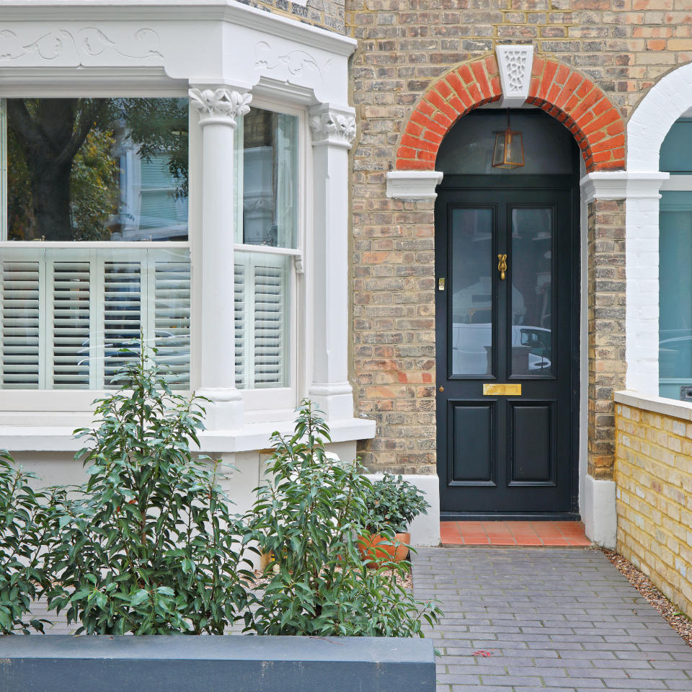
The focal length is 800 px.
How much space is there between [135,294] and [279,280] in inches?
40.4

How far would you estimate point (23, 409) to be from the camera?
5250 mm

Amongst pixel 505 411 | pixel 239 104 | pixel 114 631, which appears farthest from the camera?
pixel 505 411

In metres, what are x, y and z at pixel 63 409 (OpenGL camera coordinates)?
(-1.85, -0.42, -5.23)

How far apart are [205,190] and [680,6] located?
12.4ft

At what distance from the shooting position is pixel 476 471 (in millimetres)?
6543

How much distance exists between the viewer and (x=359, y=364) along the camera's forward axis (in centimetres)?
599

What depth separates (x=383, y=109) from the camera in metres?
5.97

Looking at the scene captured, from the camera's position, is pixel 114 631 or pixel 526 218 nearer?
pixel 114 631

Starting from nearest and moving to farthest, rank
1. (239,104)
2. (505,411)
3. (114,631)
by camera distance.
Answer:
(114,631), (239,104), (505,411)

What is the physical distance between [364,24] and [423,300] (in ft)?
6.85

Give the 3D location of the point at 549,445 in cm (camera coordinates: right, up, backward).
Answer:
(166, -81, -654)

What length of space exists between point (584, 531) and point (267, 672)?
439 centimetres

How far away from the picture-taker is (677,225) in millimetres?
6391

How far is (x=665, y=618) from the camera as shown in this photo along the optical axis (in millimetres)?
4500

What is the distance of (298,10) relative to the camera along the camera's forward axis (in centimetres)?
555

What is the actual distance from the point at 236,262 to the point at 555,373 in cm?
281

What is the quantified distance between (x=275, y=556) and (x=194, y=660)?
48 cm

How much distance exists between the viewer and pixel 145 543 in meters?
2.78

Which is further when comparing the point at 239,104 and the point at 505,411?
the point at 505,411

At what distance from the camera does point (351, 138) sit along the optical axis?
19.3 ft

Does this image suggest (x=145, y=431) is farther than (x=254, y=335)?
No

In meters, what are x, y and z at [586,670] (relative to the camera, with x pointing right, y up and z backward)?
(1.12, -1.52, -3.75)
